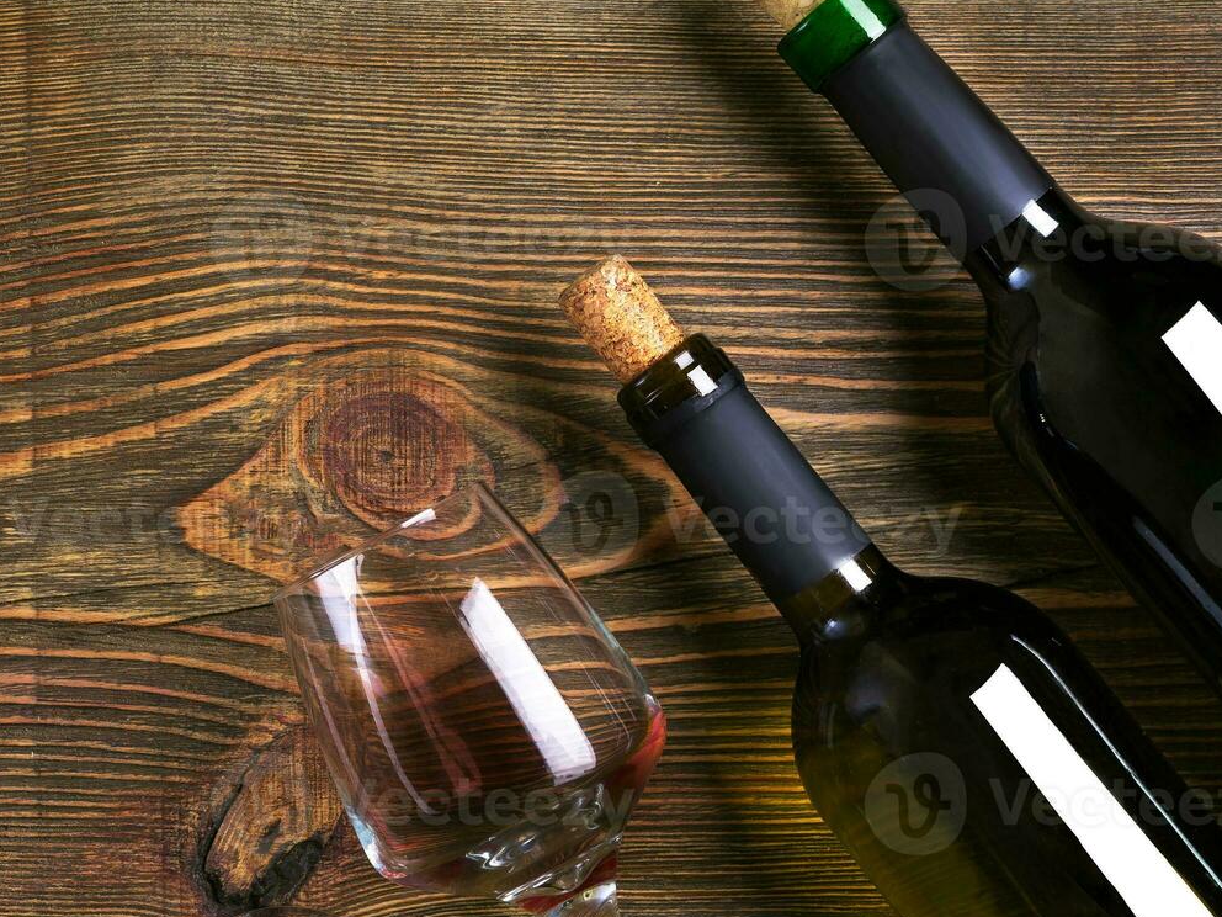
<question>Tell me if the bottle neck at (754, 484) is beyond 62 cm from the camera.</question>
<answer>no</answer>
<question>how far is the bottle neck at (754, 484) from the spot at (118, 152) in real life</question>
<answer>about 23.9 cm</answer>
<question>Estimate the distance that separates the spot at (1209, 466) and the spot at (147, 317).</question>
<answer>about 31.1 cm</answer>
<question>Quick one: depth of the spot at (118, 152)?</question>
<answer>about 58.1 cm</answer>
